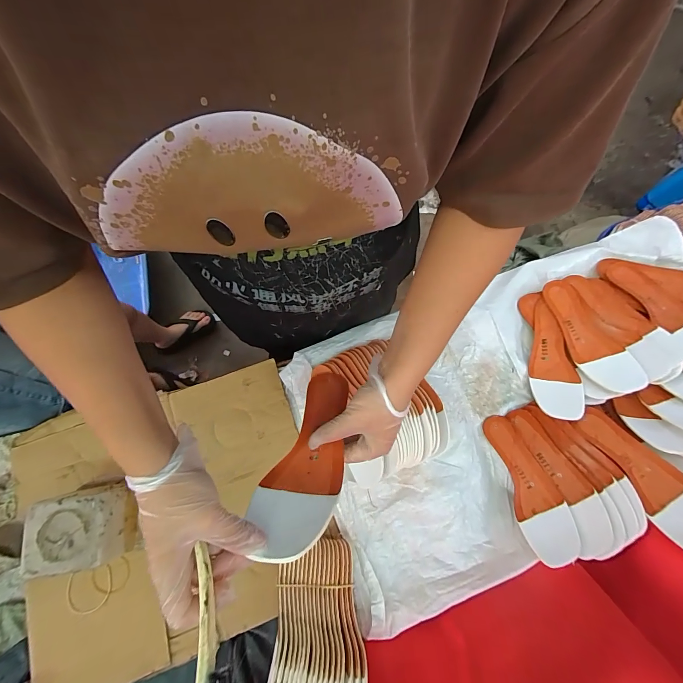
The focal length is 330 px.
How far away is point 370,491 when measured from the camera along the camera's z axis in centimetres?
60.8

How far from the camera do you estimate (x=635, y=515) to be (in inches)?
19.91

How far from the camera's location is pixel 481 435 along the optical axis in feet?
2.111

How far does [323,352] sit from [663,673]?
608 millimetres

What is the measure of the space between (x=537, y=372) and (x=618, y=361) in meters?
0.133

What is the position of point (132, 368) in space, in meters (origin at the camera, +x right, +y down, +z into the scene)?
(-0.201, 0.026, 0.318)

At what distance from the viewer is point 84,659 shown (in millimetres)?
535

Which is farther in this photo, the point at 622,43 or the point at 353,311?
the point at 353,311

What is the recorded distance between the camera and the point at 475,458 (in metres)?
0.625

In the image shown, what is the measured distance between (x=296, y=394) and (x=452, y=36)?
542 mm

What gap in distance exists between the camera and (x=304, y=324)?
0.540 m

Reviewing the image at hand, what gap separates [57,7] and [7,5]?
0.055 ft

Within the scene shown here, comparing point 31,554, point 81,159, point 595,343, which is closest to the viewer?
point 81,159

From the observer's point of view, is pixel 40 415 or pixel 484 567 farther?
pixel 40 415

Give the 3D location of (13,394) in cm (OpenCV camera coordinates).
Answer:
(-61.8, 10.0, 62.6)

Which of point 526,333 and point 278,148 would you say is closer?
point 278,148

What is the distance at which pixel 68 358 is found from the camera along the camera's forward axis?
0.289 meters

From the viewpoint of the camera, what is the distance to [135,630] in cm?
54.6

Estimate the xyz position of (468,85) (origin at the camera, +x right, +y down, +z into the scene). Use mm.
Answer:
(71, -143, 186)

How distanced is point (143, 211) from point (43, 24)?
0.086m

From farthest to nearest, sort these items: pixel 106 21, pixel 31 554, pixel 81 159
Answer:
1. pixel 31 554
2. pixel 81 159
3. pixel 106 21

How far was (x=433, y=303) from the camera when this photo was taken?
33.2cm

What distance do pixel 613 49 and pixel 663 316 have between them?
0.654 meters
